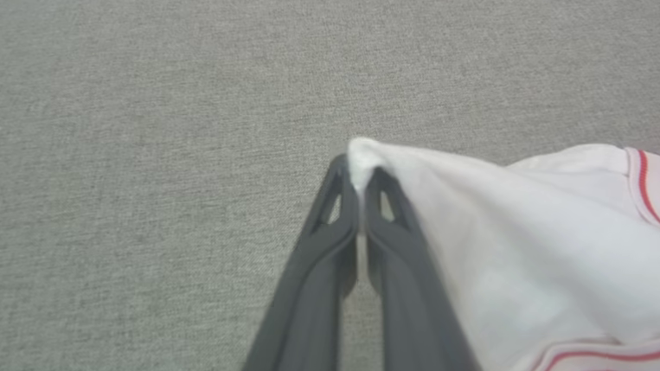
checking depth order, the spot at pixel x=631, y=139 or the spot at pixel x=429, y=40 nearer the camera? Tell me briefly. It looks like the spot at pixel x=631, y=139 is nearer.
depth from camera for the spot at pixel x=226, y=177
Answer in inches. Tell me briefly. Approximately 7.9 in.
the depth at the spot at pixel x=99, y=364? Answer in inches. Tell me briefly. That's 6.6 in.
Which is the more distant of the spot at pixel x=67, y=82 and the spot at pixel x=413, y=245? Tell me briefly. That's the spot at pixel x=67, y=82.
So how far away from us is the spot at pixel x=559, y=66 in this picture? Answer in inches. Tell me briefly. Roughly 8.6 in.
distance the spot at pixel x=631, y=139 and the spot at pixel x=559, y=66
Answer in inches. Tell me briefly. The distance is about 2.2 in.
